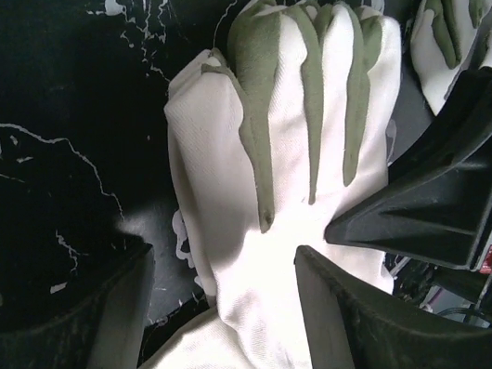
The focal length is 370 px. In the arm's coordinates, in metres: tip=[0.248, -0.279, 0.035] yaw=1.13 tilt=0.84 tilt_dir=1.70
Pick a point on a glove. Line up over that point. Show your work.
Glove: pixel (277, 133)
Going straight down, the gripper lands at: (219, 249)
Gap right in the image: about 0.025 m
Gap up in the image: about 0.046 m
Image right, in the arm's axes = (cos(yaw), sin(yaw)) = (cos(1.13), sin(1.13)) = (0.427, 0.904)
Image up, in the arm's axes = (-sin(yaw), cos(yaw)) = (-0.904, 0.427)
Move = gap right * image right + gap up * image up = 0.025 * (0.427, 0.904) + 0.046 * (-0.904, 0.427) = (-0.031, 0.042) m
Goal = tip + move = (0.248, -0.279) + (-0.031, 0.042) = (0.217, -0.237) m
Length of the move = sqrt((-0.031)^2 + 0.042^2) = 0.052 m
Already lined up (within 0.02 m)? 0.052 >= 0.02, so no
